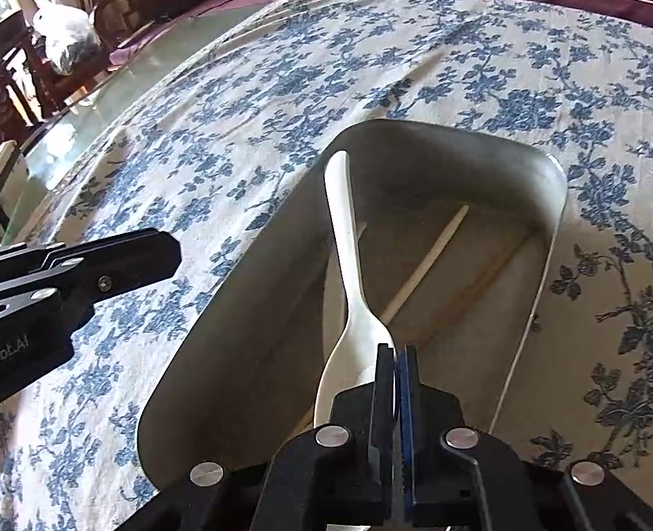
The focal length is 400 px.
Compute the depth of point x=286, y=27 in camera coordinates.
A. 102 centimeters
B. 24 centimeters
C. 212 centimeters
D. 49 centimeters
D
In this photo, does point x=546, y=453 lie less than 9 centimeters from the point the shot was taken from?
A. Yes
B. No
B
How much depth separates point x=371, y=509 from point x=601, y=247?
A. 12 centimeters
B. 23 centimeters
A
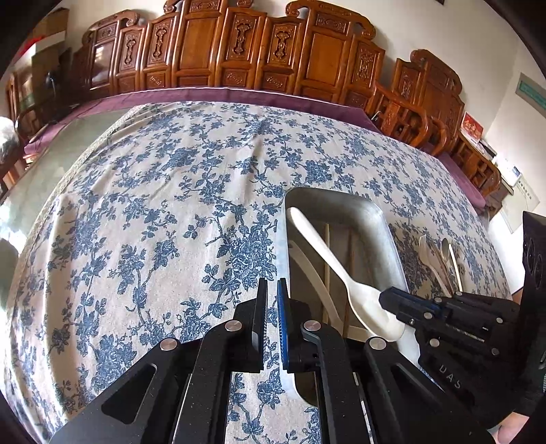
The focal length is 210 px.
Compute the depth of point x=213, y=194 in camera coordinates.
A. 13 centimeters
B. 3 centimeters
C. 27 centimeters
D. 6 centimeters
C
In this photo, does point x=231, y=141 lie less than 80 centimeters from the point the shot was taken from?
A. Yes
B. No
A
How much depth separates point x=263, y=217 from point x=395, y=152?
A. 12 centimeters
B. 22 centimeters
B
